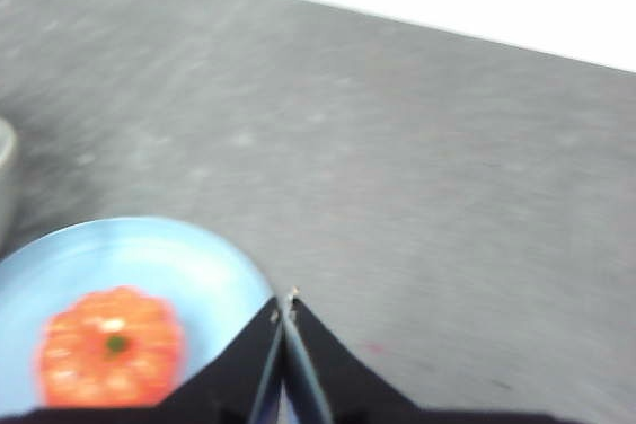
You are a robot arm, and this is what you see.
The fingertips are 0.199 meters off the table.
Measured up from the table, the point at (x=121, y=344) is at 0.059 meters.
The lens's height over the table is 0.313 meters.
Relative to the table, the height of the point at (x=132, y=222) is 0.025 meters.
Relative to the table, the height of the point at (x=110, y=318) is 0.060 meters.
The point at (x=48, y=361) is 0.056 meters above the table.
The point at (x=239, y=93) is 0.000 meters above the table.
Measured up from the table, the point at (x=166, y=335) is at 0.057 meters.
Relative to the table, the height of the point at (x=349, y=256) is 0.000 meters.
